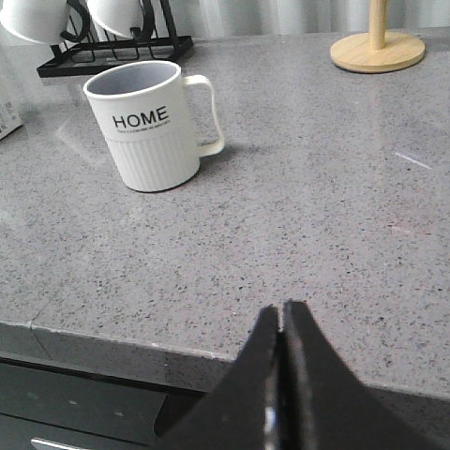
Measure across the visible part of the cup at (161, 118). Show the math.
Physical size ≈ 11.6 cm
Endpoints: (137, 62), (187, 179)
Size in pixels = sqrt((187 - 137)^2 + (179 - 62)^2) = 127 px
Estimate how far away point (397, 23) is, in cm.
75.0
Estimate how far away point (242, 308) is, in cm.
30.1
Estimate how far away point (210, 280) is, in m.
0.326
